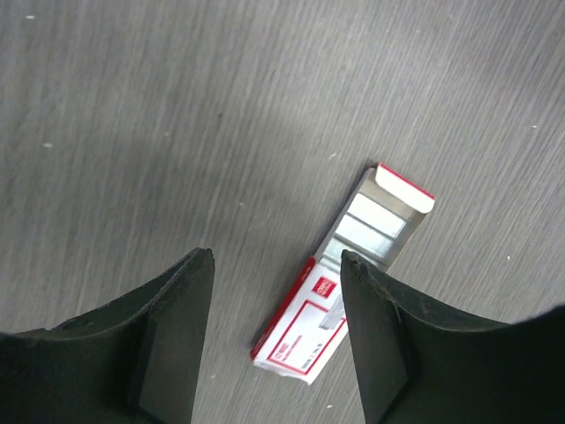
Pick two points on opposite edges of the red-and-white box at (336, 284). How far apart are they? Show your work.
Physical size ≈ 12.8 cm
Edge pixels: (278, 374), (405, 179)
Size in the image = √((405 - 278)² + (374 - 179)²) = 233 px
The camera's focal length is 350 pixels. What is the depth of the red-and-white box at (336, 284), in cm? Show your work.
Depth = focal length × physical size / size in the image = 350 × 12.8 / 233 = 19.2 cm
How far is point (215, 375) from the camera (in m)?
0.205
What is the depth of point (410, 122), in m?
0.177
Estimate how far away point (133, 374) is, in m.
0.069
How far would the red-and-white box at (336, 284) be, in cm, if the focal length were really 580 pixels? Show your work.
Depth = focal length × physical size / size in the image = 580 × 12.8 / 233 = 31.9 cm
